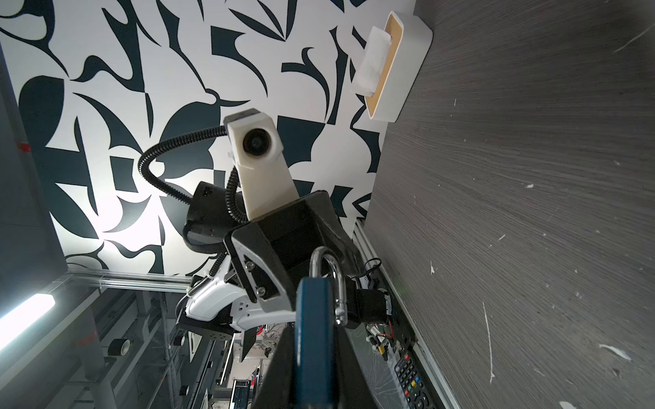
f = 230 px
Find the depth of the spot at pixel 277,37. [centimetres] Approximately 56.8cm
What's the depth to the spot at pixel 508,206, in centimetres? Approximately 24.9cm
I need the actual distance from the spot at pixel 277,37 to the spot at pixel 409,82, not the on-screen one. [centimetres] Approximately 33.7cm
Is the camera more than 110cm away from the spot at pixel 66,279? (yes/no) No
